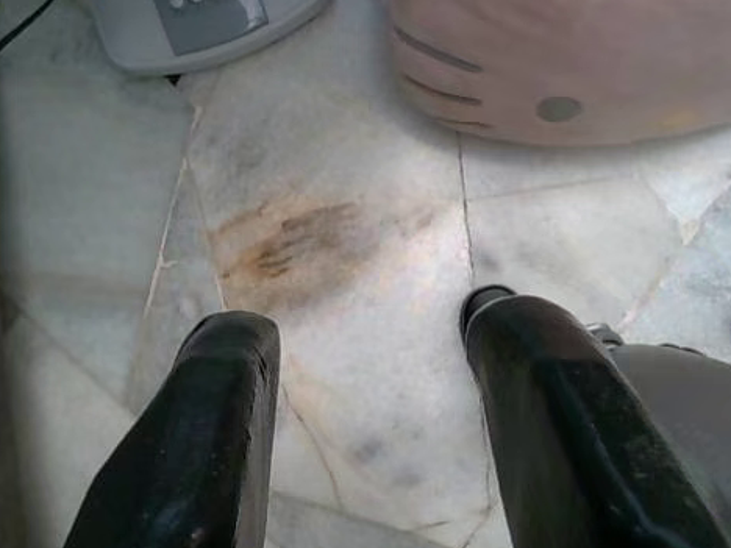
The surface at 121,113 has a depth from the camera of 65.4 centimetres.
The surface at 338,21 has a depth from the camera of 63.2 centimetres.
A straight line from the surface at 556,38 to the surface at 338,21 would be 28.4 centimetres long.
Depth-wise, the surface at 69,7 exceeds the surface at 556,38 by 23.3 centimetres.
The estimated depth of the surface at 327,91 from the camera is 63.7 centimetres.
The 3D distance between the surface at 69,7 and the surface at 614,297 comes to 61.7 centimetres.
The 3D distance between the surface at 425,19 and the surface at 327,91 comes to 20.6 centimetres.
The picture puts the surface at 614,297 at a depth of 62.2 centimetres.
